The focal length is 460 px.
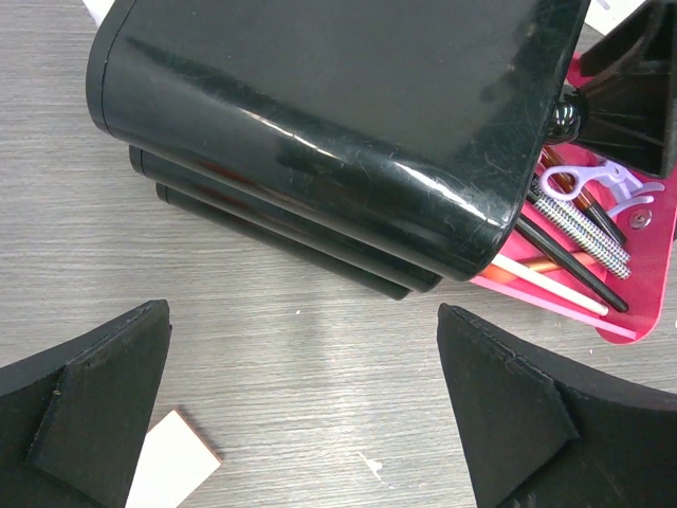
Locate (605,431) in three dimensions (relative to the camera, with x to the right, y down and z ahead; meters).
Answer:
(0.039, 0.026, 0.068)

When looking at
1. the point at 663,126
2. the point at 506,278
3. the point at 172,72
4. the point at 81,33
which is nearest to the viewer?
the point at 172,72

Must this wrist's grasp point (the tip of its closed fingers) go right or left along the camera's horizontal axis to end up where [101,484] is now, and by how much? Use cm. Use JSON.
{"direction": "left", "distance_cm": 4.0}

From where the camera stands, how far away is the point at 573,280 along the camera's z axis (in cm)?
32.4

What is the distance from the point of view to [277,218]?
0.852ft

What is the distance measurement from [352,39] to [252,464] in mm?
288

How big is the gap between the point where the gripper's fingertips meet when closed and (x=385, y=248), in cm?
7.4

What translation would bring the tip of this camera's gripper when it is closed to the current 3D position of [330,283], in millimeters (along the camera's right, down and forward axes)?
(5, 4, 212)

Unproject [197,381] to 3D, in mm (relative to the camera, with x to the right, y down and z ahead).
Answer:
(-106, 95, 334)

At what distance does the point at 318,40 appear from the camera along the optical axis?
191mm

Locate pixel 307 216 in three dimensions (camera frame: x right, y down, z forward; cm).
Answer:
(-1.5, -1.7, 20.9)

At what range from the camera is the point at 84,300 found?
0.333 m

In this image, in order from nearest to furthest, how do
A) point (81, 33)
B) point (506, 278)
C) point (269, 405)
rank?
1. point (506, 278)
2. point (269, 405)
3. point (81, 33)

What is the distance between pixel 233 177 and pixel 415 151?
0.261 ft

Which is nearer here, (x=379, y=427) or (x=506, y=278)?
(x=506, y=278)

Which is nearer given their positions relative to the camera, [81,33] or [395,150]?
[395,150]

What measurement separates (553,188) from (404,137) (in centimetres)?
17.4

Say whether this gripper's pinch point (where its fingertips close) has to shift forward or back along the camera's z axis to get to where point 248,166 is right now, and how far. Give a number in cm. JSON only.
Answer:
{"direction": "forward", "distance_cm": 4.6}

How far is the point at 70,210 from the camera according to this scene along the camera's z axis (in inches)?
13.52

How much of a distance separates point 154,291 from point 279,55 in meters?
0.222

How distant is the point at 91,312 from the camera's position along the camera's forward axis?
0.332 metres

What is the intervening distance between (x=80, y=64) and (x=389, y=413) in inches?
14.83

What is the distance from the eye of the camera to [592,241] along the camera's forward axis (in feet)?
1.055

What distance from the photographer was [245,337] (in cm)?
34.4

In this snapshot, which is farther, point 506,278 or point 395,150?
point 506,278

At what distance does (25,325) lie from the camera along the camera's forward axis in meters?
0.324

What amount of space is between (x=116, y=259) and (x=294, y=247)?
13.9cm
